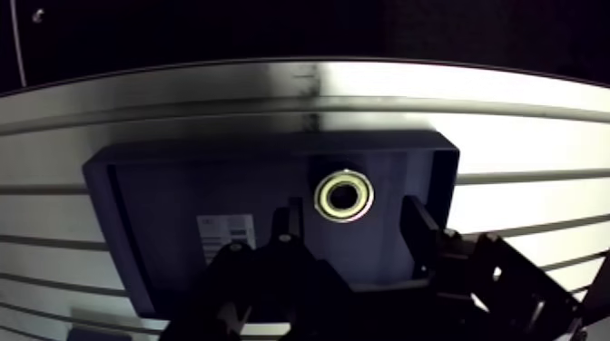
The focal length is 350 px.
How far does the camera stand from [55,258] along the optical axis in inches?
9.48

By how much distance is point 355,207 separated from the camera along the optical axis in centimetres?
20.0

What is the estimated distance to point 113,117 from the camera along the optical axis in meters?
0.194

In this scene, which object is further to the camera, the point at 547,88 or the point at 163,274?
the point at 163,274

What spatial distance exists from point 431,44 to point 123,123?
18.7 centimetres

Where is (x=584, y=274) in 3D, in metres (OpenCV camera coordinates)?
(0.317, 0.109, 0.267)

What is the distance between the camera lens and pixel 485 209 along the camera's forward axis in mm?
224

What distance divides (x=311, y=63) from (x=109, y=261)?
0.209 metres

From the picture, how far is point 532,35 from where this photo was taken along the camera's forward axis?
0.561 feet

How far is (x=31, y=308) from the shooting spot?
0.903ft

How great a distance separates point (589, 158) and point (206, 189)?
295 mm

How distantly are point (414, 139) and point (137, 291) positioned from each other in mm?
203

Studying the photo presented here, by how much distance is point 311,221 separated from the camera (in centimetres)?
21.7

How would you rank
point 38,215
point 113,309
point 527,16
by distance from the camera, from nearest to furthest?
point 527,16
point 38,215
point 113,309

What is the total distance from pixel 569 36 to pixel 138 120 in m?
0.291

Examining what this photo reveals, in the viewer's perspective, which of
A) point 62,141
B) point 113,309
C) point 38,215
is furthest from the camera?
point 113,309

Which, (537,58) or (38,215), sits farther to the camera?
(38,215)

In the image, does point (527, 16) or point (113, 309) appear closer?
point (527, 16)

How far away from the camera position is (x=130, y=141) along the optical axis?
0.650 feet

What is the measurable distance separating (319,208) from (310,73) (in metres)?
0.077

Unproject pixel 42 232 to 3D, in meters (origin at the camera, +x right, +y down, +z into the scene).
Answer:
(-0.205, 0.048, 0.229)

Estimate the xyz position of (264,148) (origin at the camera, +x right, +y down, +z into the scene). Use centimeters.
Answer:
(-1.4, -1.3, 18.2)

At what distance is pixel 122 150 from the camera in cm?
18.6
